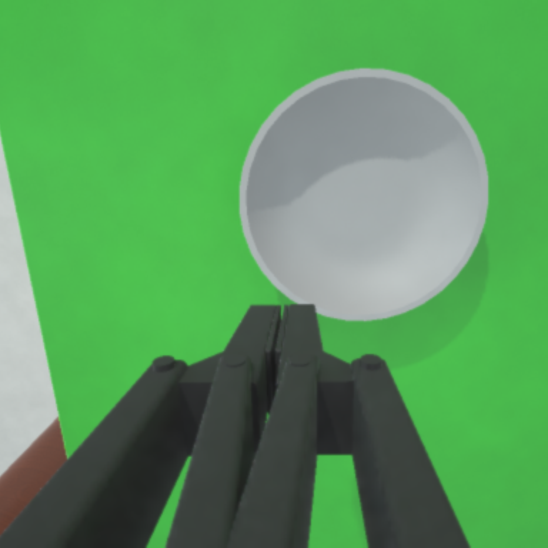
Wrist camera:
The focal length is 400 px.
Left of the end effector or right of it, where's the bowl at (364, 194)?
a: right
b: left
a
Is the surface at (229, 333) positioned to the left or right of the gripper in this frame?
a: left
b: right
a
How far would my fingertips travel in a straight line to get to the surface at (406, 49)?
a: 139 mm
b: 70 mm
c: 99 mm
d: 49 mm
a
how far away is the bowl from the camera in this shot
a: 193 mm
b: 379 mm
a
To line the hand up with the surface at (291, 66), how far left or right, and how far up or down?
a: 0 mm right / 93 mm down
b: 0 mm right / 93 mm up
b
